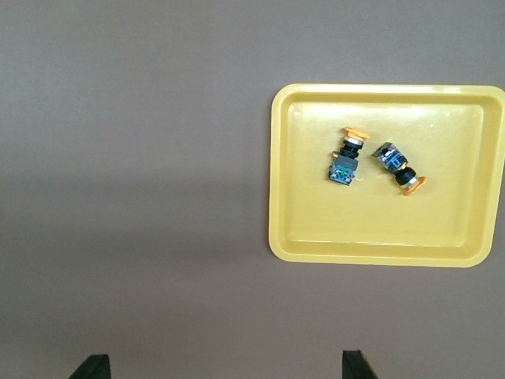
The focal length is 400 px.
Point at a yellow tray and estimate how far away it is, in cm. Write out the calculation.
Location: (450, 127)
Opposite edges: (271, 170), (501, 177)
Size in the image = √((501 − 271)² + (177 − 170)²) = 230 px
Physical size ≈ 33.2 cm
Distance from the camera = focal length × physical size / size in the image = 400 × 33.2 / 230 = 57.7 cm
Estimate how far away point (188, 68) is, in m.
0.58
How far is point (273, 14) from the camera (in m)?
0.55
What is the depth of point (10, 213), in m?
0.66
